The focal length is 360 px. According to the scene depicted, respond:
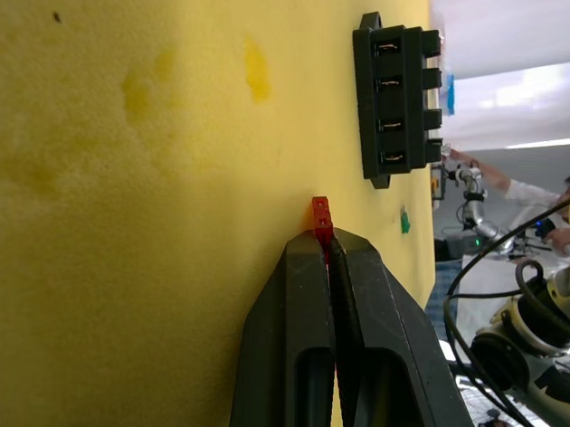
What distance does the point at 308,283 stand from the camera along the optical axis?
70mm

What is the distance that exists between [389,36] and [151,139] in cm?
13.9

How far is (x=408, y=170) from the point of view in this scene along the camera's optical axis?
18.5 cm

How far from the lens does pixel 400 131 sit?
17.8cm

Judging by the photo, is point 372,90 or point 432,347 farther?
point 372,90

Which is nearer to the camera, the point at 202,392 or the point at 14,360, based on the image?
the point at 14,360

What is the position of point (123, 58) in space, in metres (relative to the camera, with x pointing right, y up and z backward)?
(-0.027, 0.026, -0.058)

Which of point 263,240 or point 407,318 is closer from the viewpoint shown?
point 407,318

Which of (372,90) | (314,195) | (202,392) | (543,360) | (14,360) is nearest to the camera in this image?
(14,360)

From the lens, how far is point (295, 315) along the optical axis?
0.064 metres

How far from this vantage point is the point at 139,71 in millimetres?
60

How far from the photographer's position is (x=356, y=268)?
0.072m

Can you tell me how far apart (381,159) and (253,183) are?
11.6cm

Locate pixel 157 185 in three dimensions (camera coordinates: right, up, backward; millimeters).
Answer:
(-23, 5, -64)

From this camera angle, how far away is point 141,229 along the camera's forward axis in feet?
0.202

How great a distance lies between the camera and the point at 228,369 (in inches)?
2.98

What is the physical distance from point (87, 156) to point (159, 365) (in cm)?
3.8

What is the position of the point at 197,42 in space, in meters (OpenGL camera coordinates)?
(-0.017, 0.034, -0.070)

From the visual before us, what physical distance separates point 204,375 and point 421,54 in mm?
160

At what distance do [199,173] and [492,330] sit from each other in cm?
40.7

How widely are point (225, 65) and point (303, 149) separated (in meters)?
0.040

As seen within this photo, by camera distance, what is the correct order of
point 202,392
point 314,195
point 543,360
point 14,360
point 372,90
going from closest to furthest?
point 14,360
point 202,392
point 314,195
point 372,90
point 543,360

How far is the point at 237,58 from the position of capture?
0.081 m
